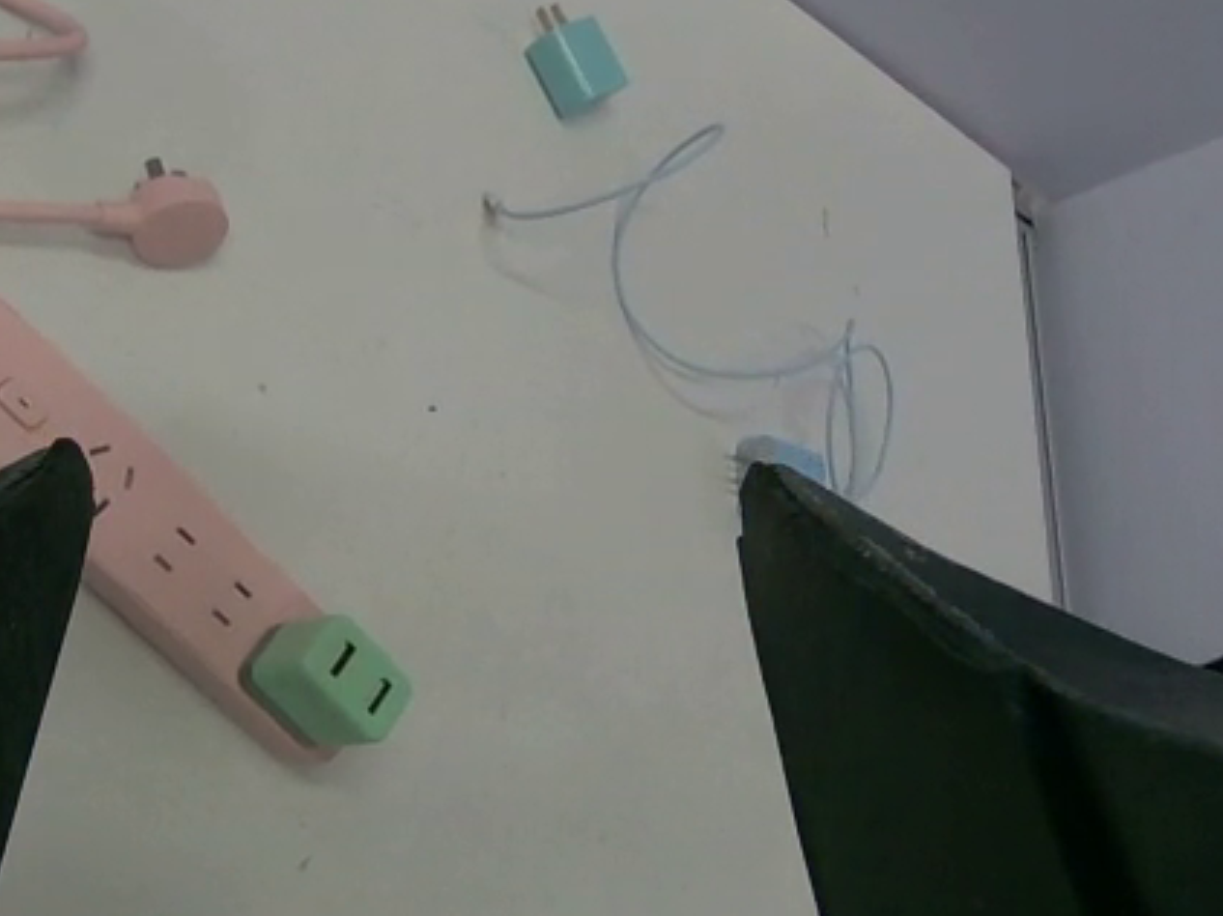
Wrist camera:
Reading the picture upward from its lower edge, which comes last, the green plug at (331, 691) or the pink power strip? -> the pink power strip
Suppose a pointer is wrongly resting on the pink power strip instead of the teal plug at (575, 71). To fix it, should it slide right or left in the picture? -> right
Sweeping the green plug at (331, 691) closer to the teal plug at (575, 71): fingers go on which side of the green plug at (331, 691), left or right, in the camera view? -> left
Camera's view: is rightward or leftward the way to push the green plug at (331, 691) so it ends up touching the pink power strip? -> leftward
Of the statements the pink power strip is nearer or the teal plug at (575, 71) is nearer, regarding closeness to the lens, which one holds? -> the pink power strip is nearer
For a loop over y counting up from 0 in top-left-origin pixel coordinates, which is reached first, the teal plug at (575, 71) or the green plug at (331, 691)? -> the teal plug
